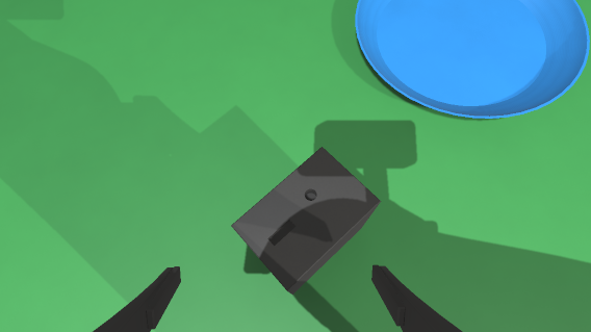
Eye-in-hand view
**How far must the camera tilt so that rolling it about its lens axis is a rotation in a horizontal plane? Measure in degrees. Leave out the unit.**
23

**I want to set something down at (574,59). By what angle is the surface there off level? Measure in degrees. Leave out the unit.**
45

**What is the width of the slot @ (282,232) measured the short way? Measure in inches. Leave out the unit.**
0.2

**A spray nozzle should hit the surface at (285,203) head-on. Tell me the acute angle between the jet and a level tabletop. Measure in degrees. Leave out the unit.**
90

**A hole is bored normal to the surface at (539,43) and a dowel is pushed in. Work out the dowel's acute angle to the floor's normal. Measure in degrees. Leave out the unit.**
0

